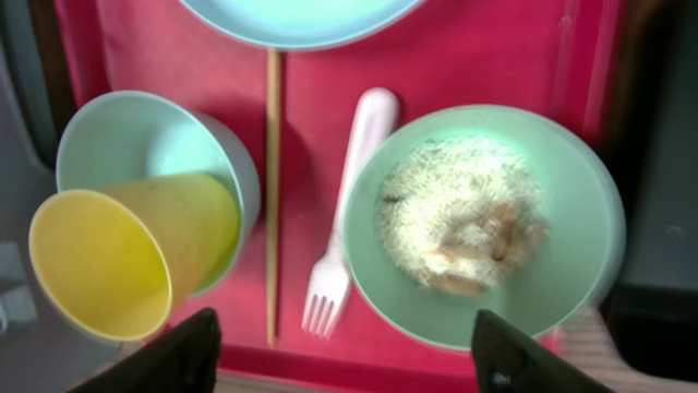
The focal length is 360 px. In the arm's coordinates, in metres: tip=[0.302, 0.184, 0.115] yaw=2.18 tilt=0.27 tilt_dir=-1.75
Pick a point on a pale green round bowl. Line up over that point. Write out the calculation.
Pale green round bowl: at (565, 278)
Spot straight below the gripper: (383, 212)
Error right in the picture ≈ 0.090 m
Error up in the picture ≈ -0.023 m
Picture right, in the arm's axes = (cos(yaw), sin(yaw)) = (cos(2.18), sin(2.18)) = (-0.572, 0.820)
Picture up, in the arm's axes = (-sin(yaw), cos(yaw)) = (-0.820, -0.572)
Move = error right · picture right + error up · picture up = 0.090 · (-0.572, 0.820) + (-0.023) · (-0.820, -0.572) = (-0.033, 0.087) m
New position = tip + move = (0.302, 0.184) + (-0.033, 0.087) = (0.269, 0.271) m
Length of the move = √((-0.033)² + 0.087²) = 0.093 m
Lined up already (within 0.02 m)? 0.093 ≥ 0.02, so no
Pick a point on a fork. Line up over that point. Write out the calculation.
Fork: at (376, 108)
Spot straight below the gripper: (383, 212)
Error right in the picture ≈ -0.007 m
Error up in the picture ≈ 0.057 m
Picture right, in the arm's axes = (cos(yaw), sin(yaw)) = (cos(2.18), sin(2.18)) = (-0.572, 0.820)
Picture up, in the arm's axes = (-sin(yaw), cos(yaw)) = (-0.820, -0.572)
Move = error right · picture right + error up · picture up = -0.007 · (-0.572, 0.820) + 0.057 · (-0.820, -0.572) = (-0.043, -0.038) m
New position = tip + move = (0.302, 0.184) + (-0.043, -0.038) = (0.259, 0.146) m
Length of the move = √((-0.043)² + (-0.038)²) = 0.057 m
Lined up already (within 0.02 m)? 0.057 ≥ 0.02, so no
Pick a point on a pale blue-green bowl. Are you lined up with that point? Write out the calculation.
Pale blue-green bowl: at (307, 25)
Spot straight below the gripper: (383, 212)
Error right in the picture ≈ -0.045 m
Error up in the picture ≈ 0.100 m
Picture right, in the arm's axes = (cos(yaw), sin(yaw)) = (cos(2.18), sin(2.18)) = (-0.572, 0.820)
Picture up, in the arm's axes = (-sin(yaw), cos(yaw)) = (-0.820, -0.572)
Move = error right · picture right + error up · picture up = -0.045 · (-0.572, 0.820) + 0.100 · (-0.820, -0.572) = (-0.056, -0.094) m
New position = tip + move = (0.302, 0.184) + (-0.056, -0.094) = (0.246, 0.090) m
Length of the move = √((-0.056)² + (-0.094)²) = 0.109 m
Lined up (within 0.02 m)? 0.109 ≥ 0.02, so no
